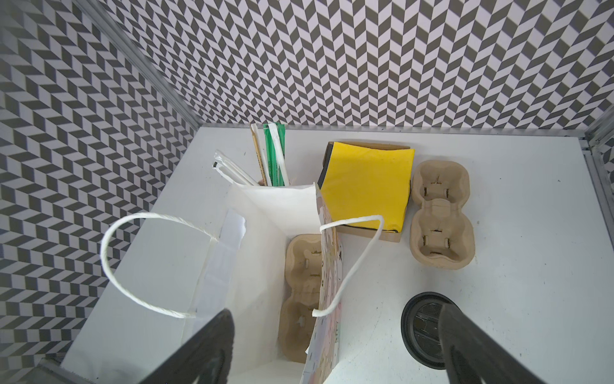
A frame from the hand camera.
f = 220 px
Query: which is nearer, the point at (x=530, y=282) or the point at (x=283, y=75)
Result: The point at (x=530, y=282) is nearer the lens.
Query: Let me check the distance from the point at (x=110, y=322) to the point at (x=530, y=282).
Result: Around 90.7 cm, point to point.
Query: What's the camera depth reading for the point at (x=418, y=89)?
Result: It's about 49.7 cm away.
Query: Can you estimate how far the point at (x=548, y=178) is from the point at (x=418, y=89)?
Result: Looks like 33.7 cm.
